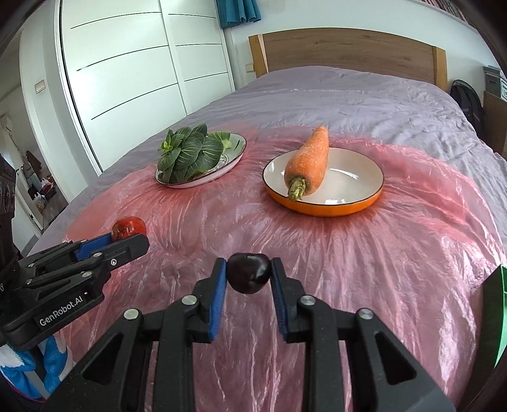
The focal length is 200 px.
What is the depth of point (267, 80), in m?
1.03
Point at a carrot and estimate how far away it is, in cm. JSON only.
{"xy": [305, 169], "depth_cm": 21.3}
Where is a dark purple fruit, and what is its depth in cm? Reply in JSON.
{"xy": [249, 271], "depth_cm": 10.5}
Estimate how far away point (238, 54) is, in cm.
132.1
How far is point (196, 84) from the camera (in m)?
1.16
